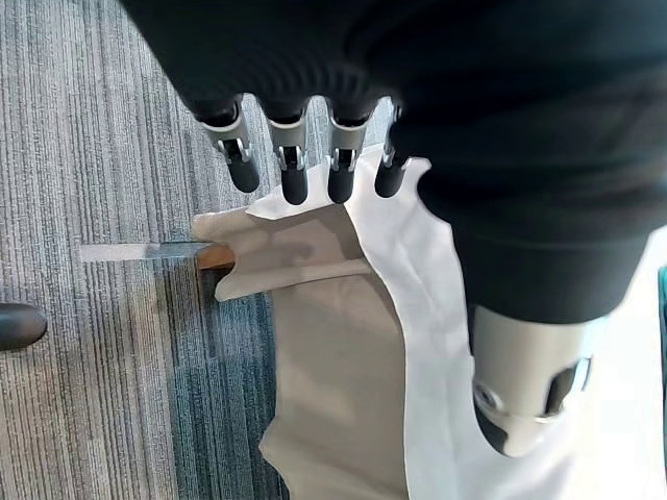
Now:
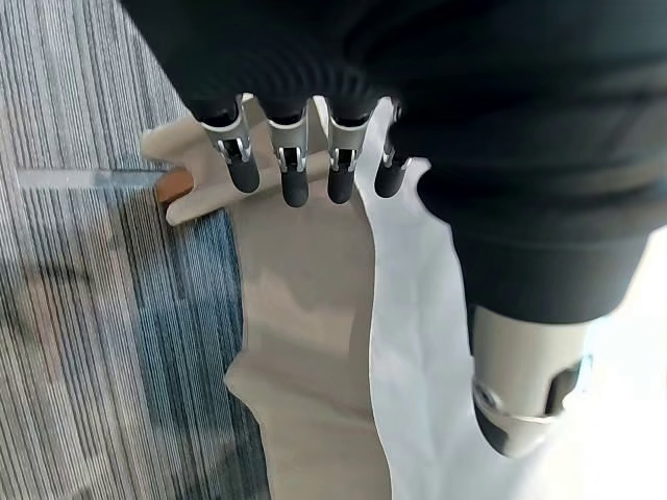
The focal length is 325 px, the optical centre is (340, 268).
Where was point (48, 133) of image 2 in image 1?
[110, 214]
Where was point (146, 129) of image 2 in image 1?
[193, 210]
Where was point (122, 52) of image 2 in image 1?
[175, 144]
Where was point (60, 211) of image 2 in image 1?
[115, 280]
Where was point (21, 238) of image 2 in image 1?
[79, 305]
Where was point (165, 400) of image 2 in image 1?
[191, 457]
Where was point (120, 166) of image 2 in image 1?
[168, 239]
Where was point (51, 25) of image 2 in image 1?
[118, 125]
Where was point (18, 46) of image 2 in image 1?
[90, 143]
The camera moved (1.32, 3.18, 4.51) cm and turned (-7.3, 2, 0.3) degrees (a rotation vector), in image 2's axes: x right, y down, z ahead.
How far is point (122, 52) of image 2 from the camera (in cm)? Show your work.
Same point in image 1: (175, 144)
Lens distortion: small
With the camera's turn undone = (175, 144) rotated by (7.3, -2, -0.3) degrees = (149, 92)
Disparity in y = 92 − 52 = 40 px
Pixels from centre = 92 − 268 = -176 px
Depth = (focal length × move down − pixels from centre × move ahead) ÷ disparity = (325 × 3.18 − (-176) × 4.51) ÷ 40 = (1033.5 − (-793.76)) ÷ 40 = 1827.26 ÷ 40 = 45.7 cm
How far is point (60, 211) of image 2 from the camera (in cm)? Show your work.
Same point in image 1: (115, 280)
Lens distortion: small
With the camera's turn undone = (115, 280) rotated by (7.3, -2, -0.3) degrees = (97, 240)
Disparity in x = 97 − 60 = 37 px
Pixels from centre = 97 − 340 = -243 px
Depth = (focal length × move right − pixels from centre × move ahead) ÷ disparity = (325 × 1.32 − (-243) × 4.51) ÷ 37 = (429 − (-1095.93)) ÷ 37 = 1524.93 ÷ 37 = 41.2 cm
